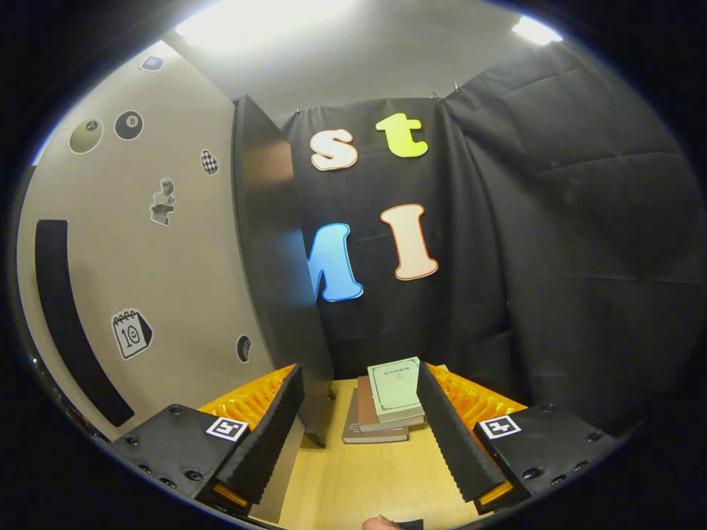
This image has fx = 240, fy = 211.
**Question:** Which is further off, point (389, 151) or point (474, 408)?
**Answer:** point (389, 151)

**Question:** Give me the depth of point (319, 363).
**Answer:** 59.1 cm

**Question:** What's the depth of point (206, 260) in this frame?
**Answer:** 26.0 cm

